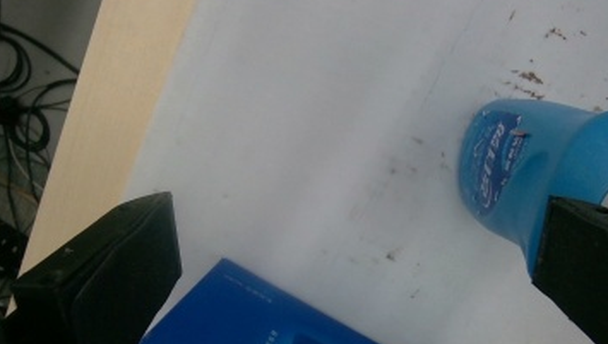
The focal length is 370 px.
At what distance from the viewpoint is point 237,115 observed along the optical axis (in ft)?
1.067

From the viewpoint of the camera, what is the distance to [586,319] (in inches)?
2.96

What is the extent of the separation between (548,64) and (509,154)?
134 millimetres

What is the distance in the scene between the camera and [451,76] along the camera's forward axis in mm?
286

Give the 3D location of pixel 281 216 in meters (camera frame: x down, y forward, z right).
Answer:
(0.040, 0.334, -0.020)

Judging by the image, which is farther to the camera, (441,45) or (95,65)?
(95,65)

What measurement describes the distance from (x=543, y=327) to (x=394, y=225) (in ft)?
0.514

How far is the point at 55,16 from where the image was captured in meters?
1.065

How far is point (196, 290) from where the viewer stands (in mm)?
292

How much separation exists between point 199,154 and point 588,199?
11.36 inches

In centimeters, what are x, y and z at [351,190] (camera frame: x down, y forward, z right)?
(1.6, 31.7, 4.1)

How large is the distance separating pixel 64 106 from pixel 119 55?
917mm

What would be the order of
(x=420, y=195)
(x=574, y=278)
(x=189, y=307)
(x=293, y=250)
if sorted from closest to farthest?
(x=574, y=278) → (x=189, y=307) → (x=420, y=195) → (x=293, y=250)

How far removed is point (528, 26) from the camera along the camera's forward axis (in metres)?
0.270

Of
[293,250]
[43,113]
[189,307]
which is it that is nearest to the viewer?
[189,307]

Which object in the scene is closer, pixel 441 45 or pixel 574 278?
pixel 574 278

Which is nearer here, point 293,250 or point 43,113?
point 293,250

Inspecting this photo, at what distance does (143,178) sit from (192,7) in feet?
0.525

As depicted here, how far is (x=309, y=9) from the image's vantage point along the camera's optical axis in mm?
298

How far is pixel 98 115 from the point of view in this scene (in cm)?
37.1

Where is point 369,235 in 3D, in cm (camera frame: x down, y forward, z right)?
(5.5, 32.2, 5.7)

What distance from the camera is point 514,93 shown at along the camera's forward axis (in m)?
0.280

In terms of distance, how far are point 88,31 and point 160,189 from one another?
3.061 ft
